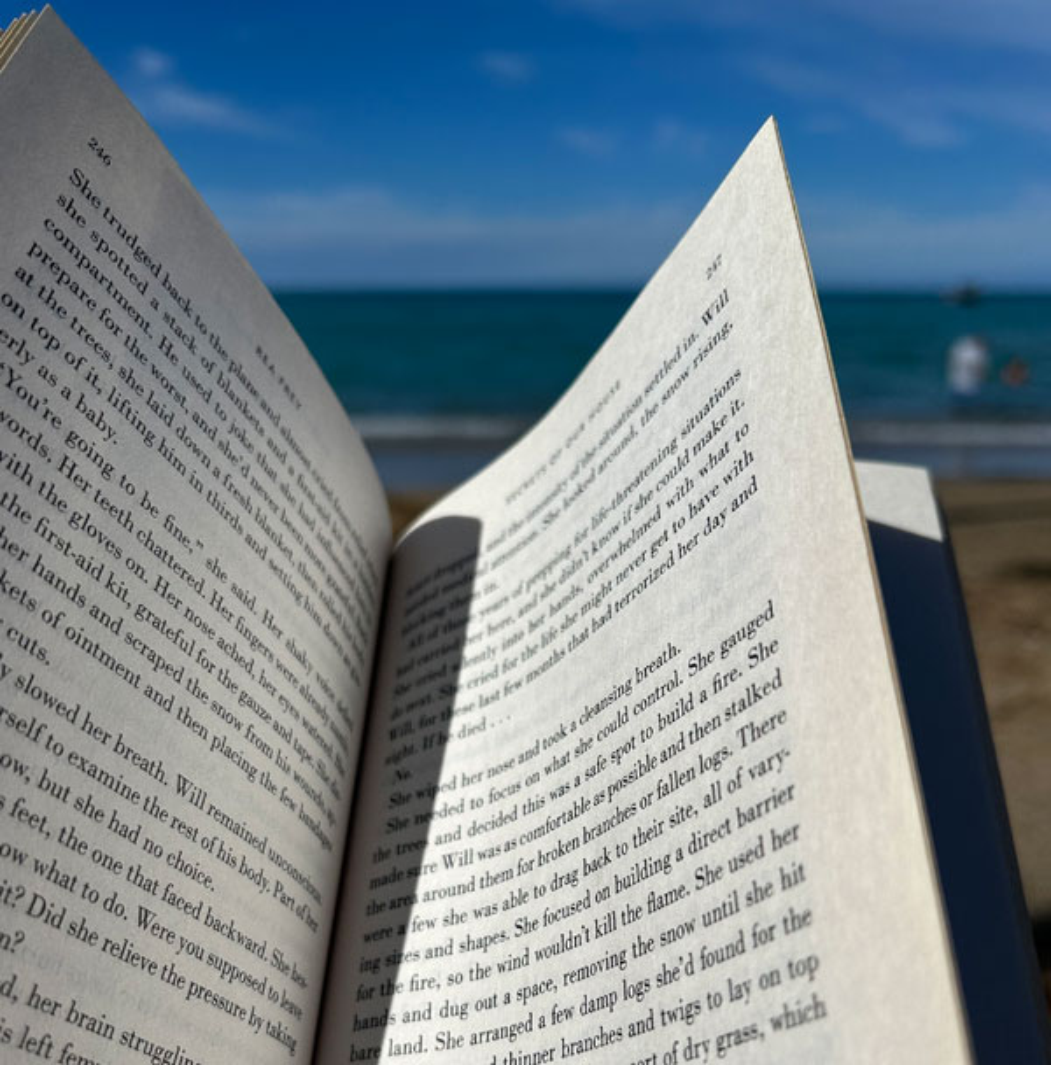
**Question:** Compute the depth of the book page @ (648, 719) in camera coordinates. [cm] A rough figure will do. Write numbers in words.
**Answer:** Twenty-five centimetres.

